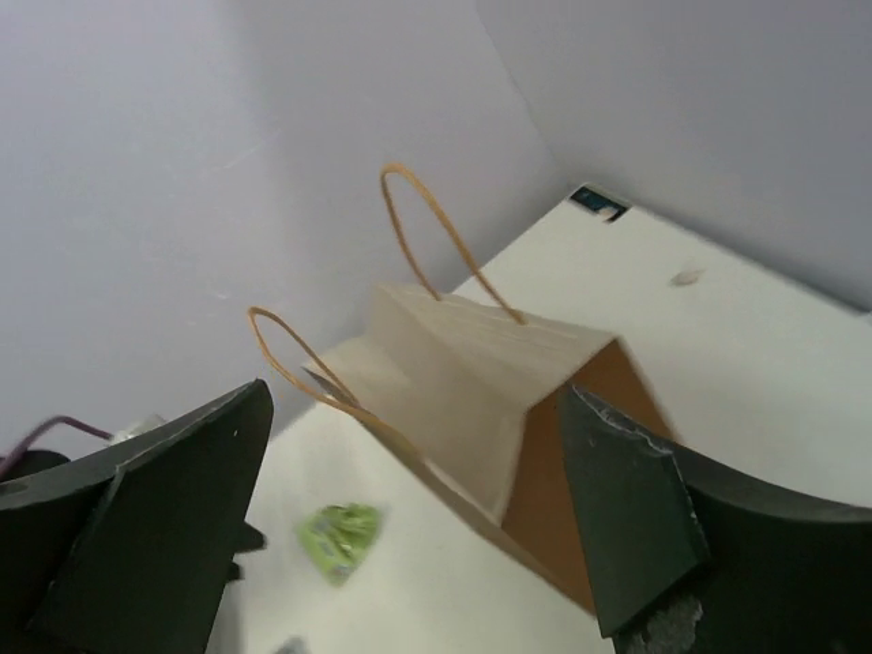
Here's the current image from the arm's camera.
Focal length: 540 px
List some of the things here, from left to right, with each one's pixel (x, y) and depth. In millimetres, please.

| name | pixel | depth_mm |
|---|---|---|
| green plastic package | [337, 538] | 606 |
| brown paper bag | [462, 393] | 273 |

